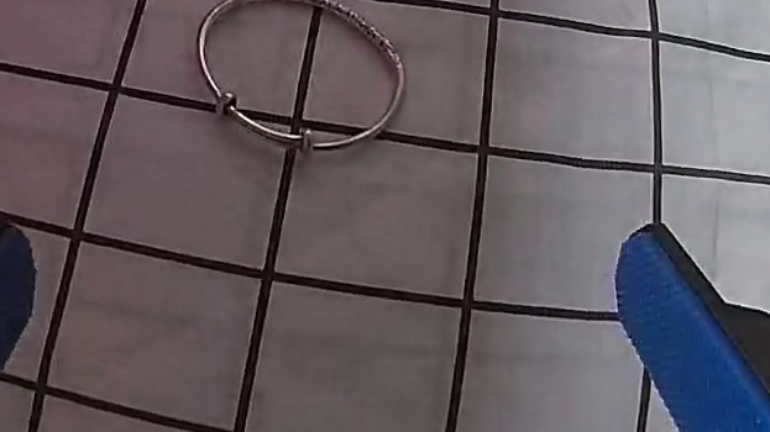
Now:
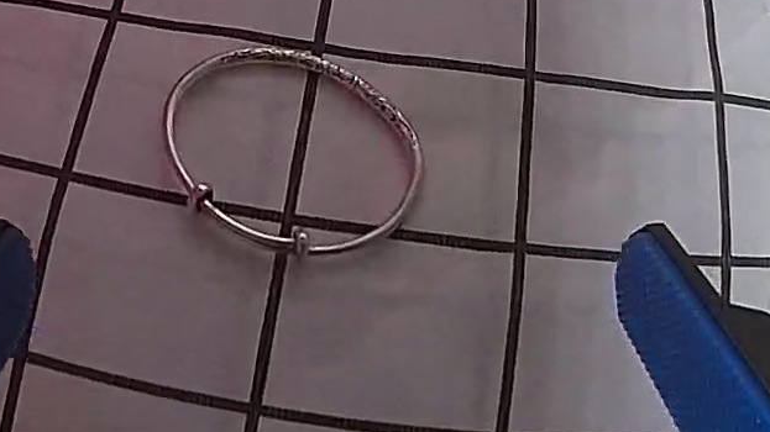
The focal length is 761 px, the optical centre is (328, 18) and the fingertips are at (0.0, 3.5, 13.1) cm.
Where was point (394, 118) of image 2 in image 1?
[382, 44]
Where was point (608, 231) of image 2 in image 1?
[556, 139]
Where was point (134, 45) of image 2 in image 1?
out of view
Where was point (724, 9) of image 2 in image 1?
out of view
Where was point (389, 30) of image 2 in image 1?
out of view
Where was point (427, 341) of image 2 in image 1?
[407, 222]
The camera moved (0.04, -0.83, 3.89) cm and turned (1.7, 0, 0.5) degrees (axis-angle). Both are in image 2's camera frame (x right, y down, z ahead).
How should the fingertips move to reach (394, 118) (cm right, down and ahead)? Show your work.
Match in image 1: (382, 44)
Lens distortion: small
Corrected for the turn = (382, 44) rotated by (-1.7, 0, -0.5) degrees = (382, 66)
Disparity in y = 66 - 118 = -52 px
Pixels from centre = 66 - 18 = 48 px
Depth = (focal length * move down - pixels from centre * move ahead) / disparity = (761 * (-0.83) - 48 * 3.89) / (-52) = (-631.63 - 186.72) / (-52) = -818.35 / (-52) = 15.7 cm
Right of the camera = (x - centre x) * depth / focal length = (394 - 328) * 15.7 / 761 = 1.4 cm
Down from the camera = (y - centre y) * depth / focal length = (118 - 18) * 15.7 / 761 = 2.1 cm
From the fingertips = (right, down, depth) - fingertips = (1.4, 2.1, 15.7) - (0.0, 3.5, 13.1) = (1.4, -1.4, 2.6) cm
Between the fingers? no
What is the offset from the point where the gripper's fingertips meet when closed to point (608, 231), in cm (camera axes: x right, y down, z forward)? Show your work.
Match in image 1: (556, 139)
Lens distortion: too large to triangulate
Depth by eye ~ 14.7 cm
Right of the camera ~ 5.9 cm
Down from the camera ~ 4.5 cm
From the fingertips = (right, down, depth) - fingertips = (5.9, 4.5, 14.7) - (0.0, 3.5, 13.1) = (5.9, 1.0, 1.6) cm
Between the fingers? no
